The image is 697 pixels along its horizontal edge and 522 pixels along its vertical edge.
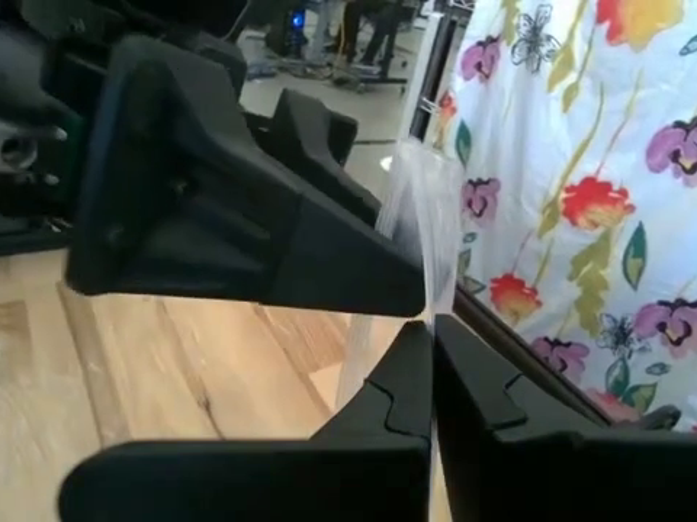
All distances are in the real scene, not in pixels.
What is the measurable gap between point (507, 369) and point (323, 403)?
309mm

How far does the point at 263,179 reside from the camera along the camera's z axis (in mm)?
109

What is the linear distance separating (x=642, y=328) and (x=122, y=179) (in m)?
1.212

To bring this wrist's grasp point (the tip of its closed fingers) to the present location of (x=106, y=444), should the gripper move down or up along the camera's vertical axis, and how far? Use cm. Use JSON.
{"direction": "down", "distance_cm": 9.9}

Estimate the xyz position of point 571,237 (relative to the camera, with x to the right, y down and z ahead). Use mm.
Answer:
(574, -62, 1171)

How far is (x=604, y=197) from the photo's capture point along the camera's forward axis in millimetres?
1086

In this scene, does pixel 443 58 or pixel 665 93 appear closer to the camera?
pixel 665 93

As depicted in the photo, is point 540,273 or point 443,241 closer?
point 443,241

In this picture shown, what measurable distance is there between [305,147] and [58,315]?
0.340 m

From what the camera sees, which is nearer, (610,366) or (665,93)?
(665,93)

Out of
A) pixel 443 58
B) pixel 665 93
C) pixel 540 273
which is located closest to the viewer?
pixel 665 93

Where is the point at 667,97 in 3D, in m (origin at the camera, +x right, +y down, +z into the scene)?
(0.682, -0.350, 0.952)

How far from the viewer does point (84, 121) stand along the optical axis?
10.6 centimetres

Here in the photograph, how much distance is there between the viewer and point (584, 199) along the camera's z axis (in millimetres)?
1131

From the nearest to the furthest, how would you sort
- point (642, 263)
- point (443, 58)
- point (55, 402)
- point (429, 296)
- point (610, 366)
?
point (429, 296)
point (55, 402)
point (642, 263)
point (610, 366)
point (443, 58)

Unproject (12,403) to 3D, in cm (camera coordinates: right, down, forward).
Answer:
(-21.8, 9.3, 32.1)

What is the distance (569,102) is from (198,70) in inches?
48.64

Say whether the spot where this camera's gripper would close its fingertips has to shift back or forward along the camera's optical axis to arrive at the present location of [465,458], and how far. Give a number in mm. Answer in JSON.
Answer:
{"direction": "back", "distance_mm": 35}

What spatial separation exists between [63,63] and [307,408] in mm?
300

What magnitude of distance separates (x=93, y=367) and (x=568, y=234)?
1.121m

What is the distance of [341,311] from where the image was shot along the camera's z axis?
0.115 m

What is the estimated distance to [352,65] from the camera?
424.3 cm

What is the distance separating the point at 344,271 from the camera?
4.41 inches

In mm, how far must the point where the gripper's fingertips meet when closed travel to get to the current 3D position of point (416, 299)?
11

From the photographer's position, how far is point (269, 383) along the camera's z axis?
1.224 feet

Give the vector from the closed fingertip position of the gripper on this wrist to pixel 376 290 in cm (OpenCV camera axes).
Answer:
(-1.2, -1.1, 0.5)

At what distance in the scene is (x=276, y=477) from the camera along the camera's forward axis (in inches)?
1.36
